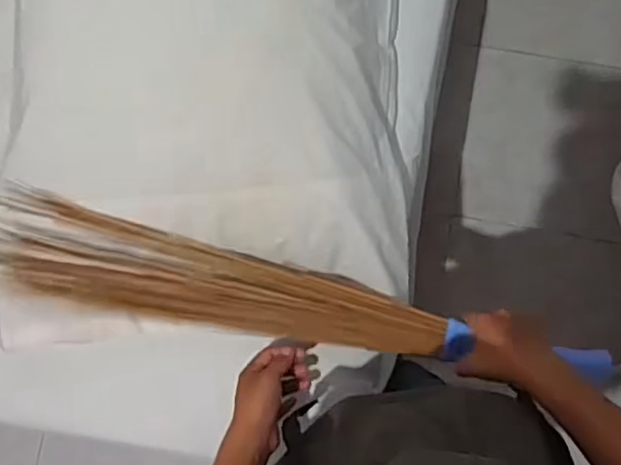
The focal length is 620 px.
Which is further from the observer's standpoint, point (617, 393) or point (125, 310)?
point (617, 393)

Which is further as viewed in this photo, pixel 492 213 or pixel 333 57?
pixel 492 213

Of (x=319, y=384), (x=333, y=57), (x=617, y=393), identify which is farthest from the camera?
(x=617, y=393)

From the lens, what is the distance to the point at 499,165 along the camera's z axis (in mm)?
1393

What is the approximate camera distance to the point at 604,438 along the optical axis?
1.544 feet

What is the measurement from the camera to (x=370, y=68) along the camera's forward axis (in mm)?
680

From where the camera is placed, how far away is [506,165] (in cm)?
139.1

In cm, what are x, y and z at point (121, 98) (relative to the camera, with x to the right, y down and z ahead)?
(-19.0, -13.5, 62.9)

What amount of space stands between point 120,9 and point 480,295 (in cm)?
101.0

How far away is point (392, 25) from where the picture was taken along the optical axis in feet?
2.402

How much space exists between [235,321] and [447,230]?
2.695 feet

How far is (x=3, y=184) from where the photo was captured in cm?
65.4

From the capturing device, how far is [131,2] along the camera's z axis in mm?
610

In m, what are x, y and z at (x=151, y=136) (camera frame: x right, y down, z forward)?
(-0.162, -0.097, 0.634)

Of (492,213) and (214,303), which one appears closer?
(214,303)

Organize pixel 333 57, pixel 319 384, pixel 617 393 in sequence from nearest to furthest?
pixel 333 57, pixel 319 384, pixel 617 393

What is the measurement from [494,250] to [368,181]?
79.4 centimetres

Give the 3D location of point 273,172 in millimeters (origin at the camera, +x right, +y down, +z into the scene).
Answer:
(-38, -61, 635)

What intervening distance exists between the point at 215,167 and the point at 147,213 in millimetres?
87

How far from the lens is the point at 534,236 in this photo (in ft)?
4.423

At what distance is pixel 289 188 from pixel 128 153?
16.9 centimetres

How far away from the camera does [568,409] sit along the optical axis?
0.507 m

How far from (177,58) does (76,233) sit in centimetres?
21.2
